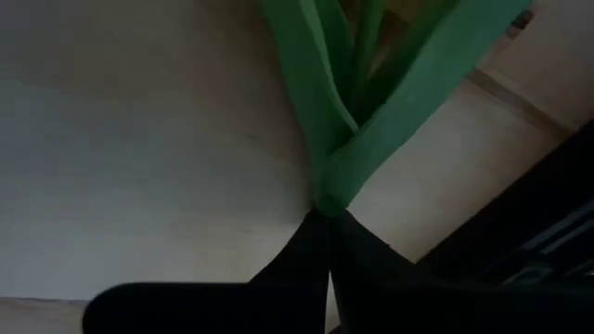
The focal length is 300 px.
Next, the distance between the surface at (350, 244) and the surface at (94, 120). 68 mm
Next, the distance between the surface at (541, 243) and the surface at (283, 186). 109 mm
Next, the distance between the surface at (21, 289) and the surface at (209, 165). 89 mm
Quick one: the surface at (21, 289) or the surface at (350, 244), which is farther out from the camera? The surface at (21, 289)
The surface at (356, 224) — depth? 89 mm
What's the front-to-back distance from the surface at (94, 120) to the surface at (283, 186), relative to the camera? 24 mm
